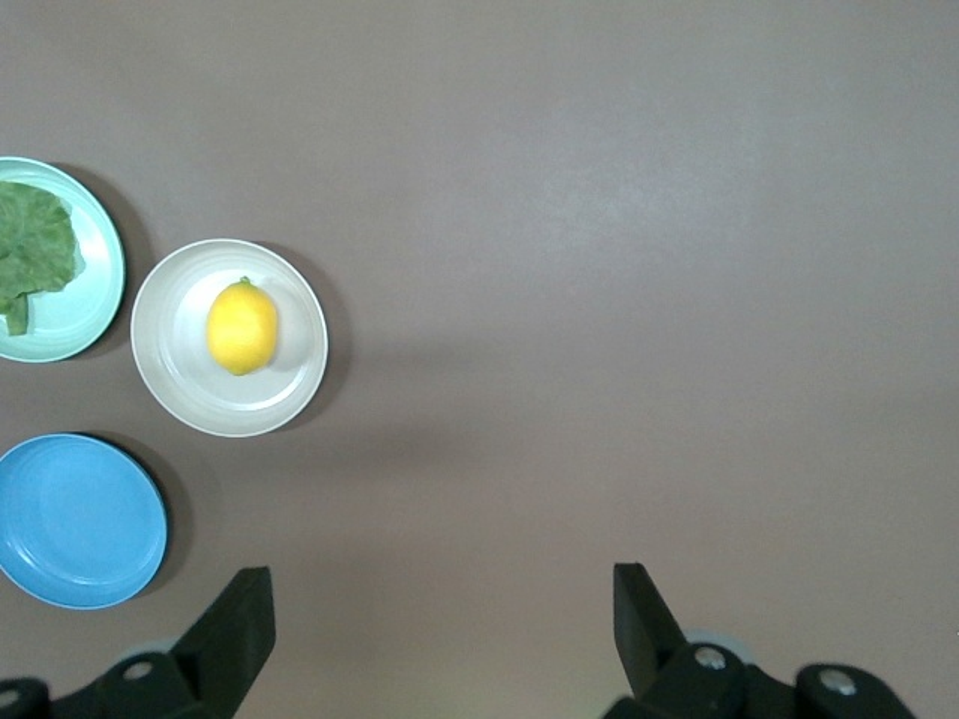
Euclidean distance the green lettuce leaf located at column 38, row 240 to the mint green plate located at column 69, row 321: 83 mm
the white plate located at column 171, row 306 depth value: 585 mm
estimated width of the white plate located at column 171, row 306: 197 mm
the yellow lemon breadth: 68 mm
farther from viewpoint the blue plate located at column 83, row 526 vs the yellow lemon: the blue plate
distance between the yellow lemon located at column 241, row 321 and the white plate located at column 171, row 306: 111 mm
